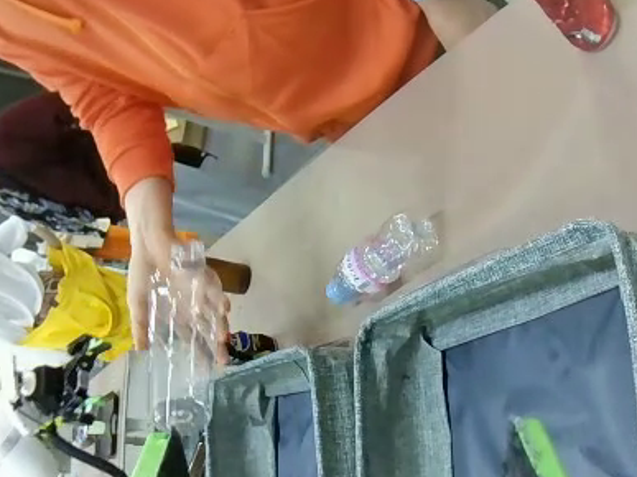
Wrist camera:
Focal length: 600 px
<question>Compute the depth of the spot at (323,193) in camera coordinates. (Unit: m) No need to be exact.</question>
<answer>It's roughly 0.85 metres from the lens.</answer>
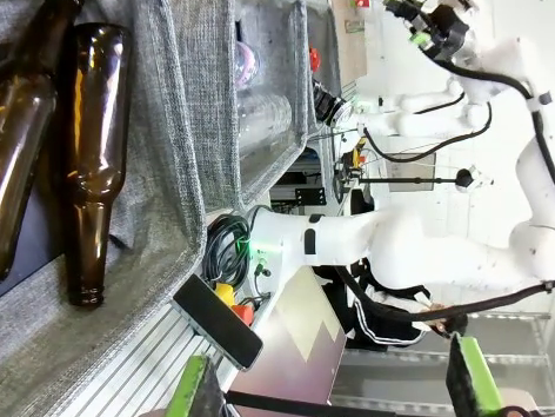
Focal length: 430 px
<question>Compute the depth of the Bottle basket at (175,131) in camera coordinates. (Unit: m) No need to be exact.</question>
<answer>It's roughly 0.30 metres from the lens.</answer>
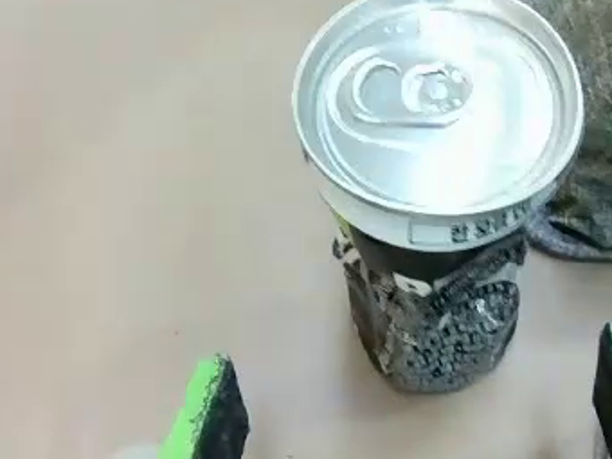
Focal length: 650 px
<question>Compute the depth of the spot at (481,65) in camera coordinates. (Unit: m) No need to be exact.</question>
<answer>It's roughly 0.12 metres from the lens.</answer>
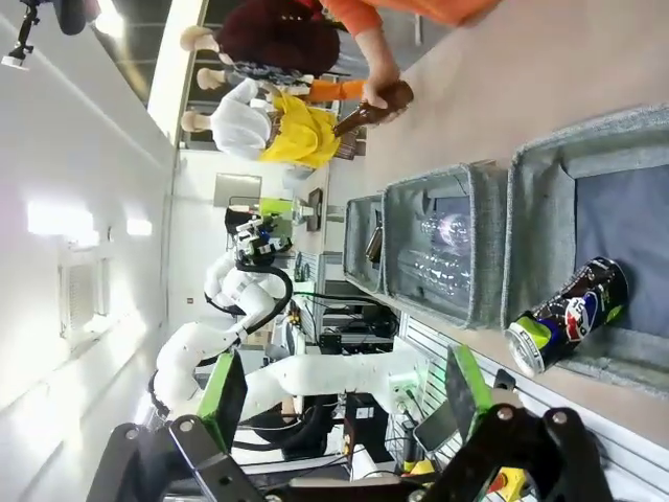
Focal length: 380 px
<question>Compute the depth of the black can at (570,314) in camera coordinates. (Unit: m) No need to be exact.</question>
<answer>It's roughly 0.29 metres from the lens.</answer>
